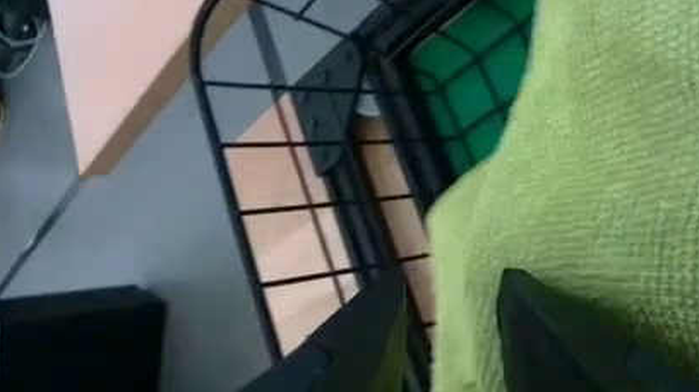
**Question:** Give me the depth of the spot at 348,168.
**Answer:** 12.6 in

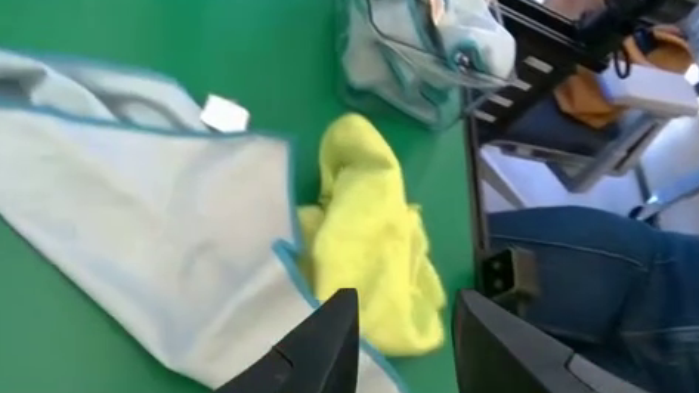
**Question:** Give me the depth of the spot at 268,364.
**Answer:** 2.7 in

